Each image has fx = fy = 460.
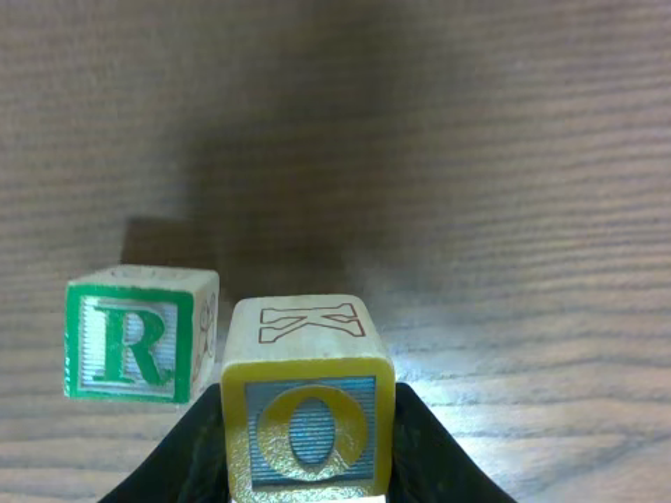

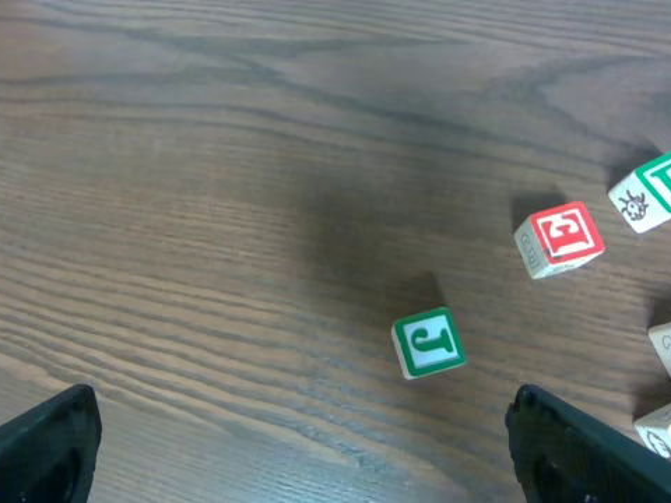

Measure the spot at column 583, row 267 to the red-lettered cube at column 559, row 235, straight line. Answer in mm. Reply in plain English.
The straight-line distance between the spot at column 583, row 267 and the red-lettered cube at column 559, row 235 is 39 mm.

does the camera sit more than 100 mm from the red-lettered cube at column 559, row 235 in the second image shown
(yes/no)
Yes.

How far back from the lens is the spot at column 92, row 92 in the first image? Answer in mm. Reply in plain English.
In camera coordinates, the spot at column 92, row 92 in the first image has a depth of 123 mm.

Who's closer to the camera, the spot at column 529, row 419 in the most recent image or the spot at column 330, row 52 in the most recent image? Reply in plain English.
From the camera's viewpoint, the closer of the spot at column 529, row 419 in the most recent image and the spot at column 330, row 52 in the most recent image is the spot at column 529, row 419 in the most recent image.

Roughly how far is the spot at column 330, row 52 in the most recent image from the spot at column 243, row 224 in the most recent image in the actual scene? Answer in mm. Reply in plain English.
The segment joining the spot at column 330, row 52 in the most recent image and the spot at column 243, row 224 in the most recent image has a length of 145 mm.

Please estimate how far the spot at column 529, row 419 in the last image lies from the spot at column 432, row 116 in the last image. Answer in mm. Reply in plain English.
As the crow flies, the spot at column 529, row 419 in the last image to the spot at column 432, row 116 in the last image is 256 mm.

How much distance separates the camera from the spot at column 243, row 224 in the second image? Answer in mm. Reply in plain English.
The distance from the camera to the spot at column 243, row 224 in the second image is 297 mm.

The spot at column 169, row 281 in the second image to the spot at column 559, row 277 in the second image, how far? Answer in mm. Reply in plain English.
The actual distance between the spot at column 169, row 281 in the second image and the spot at column 559, row 277 in the second image is close to 238 mm.

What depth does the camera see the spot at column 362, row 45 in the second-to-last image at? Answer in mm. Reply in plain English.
The spot at column 362, row 45 in the second-to-last image is at a depth of 127 mm.

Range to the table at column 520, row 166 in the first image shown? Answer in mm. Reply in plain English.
The range from the camera to the table at column 520, row 166 in the first image shown is 134 mm.

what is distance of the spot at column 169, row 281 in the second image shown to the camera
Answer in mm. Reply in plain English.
The spot at column 169, row 281 in the second image shown lies at roughly 289 mm from the camera.

